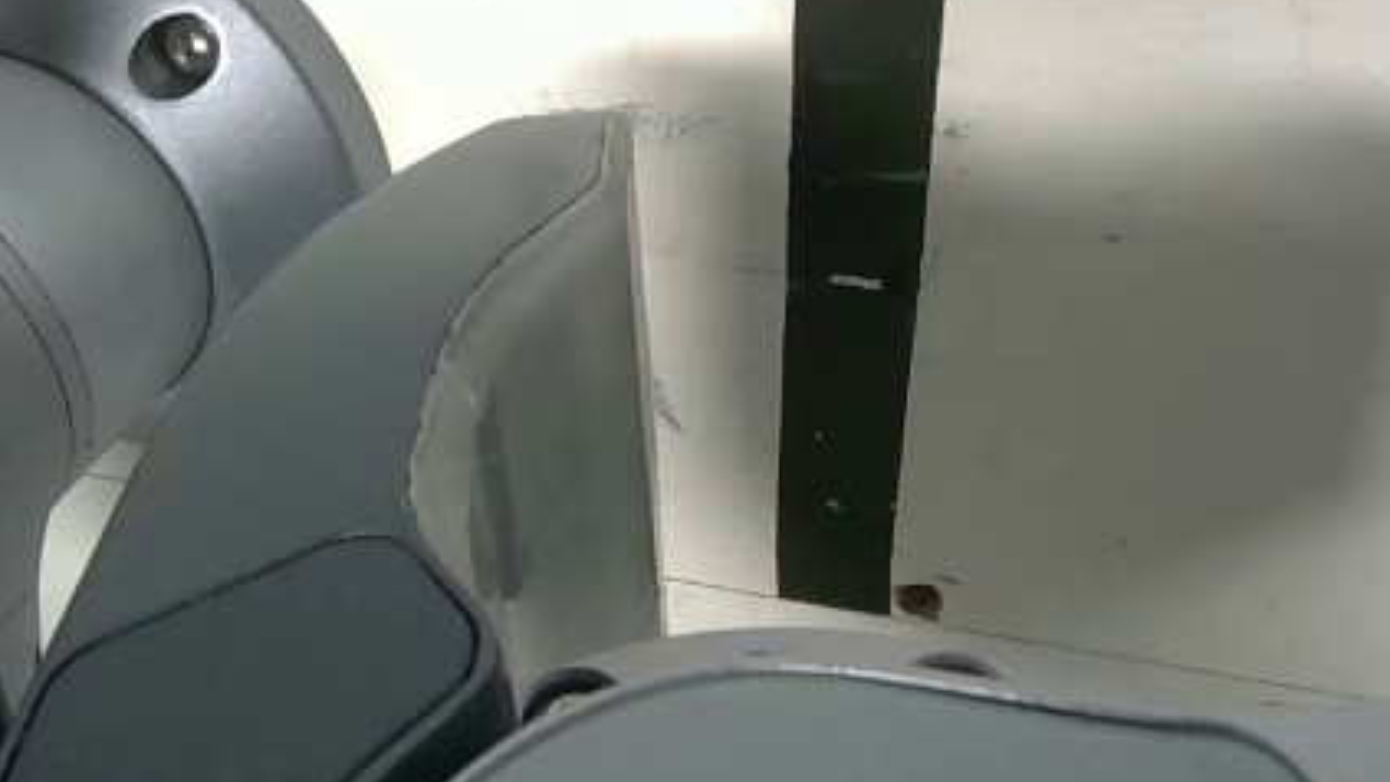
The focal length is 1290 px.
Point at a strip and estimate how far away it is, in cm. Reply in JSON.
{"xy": [862, 146], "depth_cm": 18.3}
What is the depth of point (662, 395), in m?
0.21
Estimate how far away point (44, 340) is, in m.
0.16
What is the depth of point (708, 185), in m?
0.19
